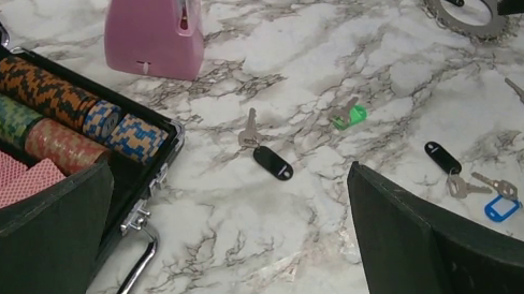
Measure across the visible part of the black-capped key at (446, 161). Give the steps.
Physical size ≈ 4.7 cm
Edges: (427, 143), (458, 173)
Apparent size = √((458 - 427)² + (173 - 143)²) = 43 px
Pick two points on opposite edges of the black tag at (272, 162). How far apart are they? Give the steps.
Physical size ≈ 4.9 cm
Edges: (255, 149), (291, 177)
Apparent size = √((291 - 255)² + (177 - 149)²) = 46 px
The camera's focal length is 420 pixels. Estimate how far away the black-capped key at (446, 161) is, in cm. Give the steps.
Distance from the camera = focal length × physical size / apparent size = 420 × 4.7 / 43 = 45.9 cm
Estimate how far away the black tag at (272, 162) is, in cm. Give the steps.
Distance from the camera = focal length × physical size / apparent size = 420 × 4.9 / 46 = 44.7 cm
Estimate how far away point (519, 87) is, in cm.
57.7
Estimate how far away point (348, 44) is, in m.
0.57
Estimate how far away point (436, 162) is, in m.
0.48
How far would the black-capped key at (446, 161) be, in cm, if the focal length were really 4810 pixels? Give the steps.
Distance from the camera = focal length × physical size / apparent size = 4810 × 4.7 / 43 = 525.7 cm
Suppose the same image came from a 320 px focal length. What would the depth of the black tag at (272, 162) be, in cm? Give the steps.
Distance from the camera = focal length × physical size / apparent size = 320 × 4.9 / 46 = 34.1 cm
